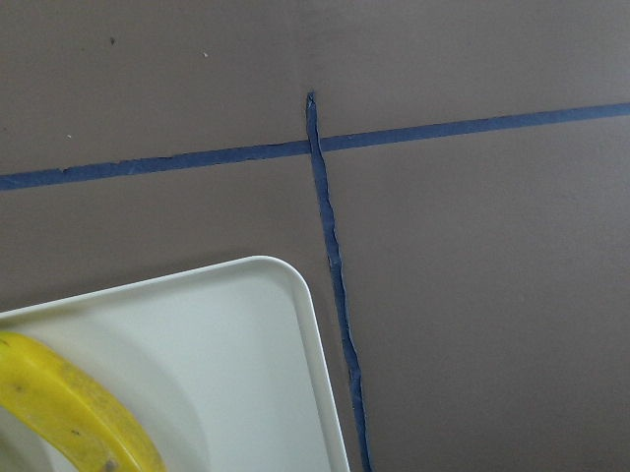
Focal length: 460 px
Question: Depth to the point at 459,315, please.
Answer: 34.3 cm

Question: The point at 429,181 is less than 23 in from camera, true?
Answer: yep

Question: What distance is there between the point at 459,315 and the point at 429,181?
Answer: 10.3 cm

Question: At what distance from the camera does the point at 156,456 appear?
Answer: 28.3 cm

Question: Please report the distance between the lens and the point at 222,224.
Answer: 31.2 cm

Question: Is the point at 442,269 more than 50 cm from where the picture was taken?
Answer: nope

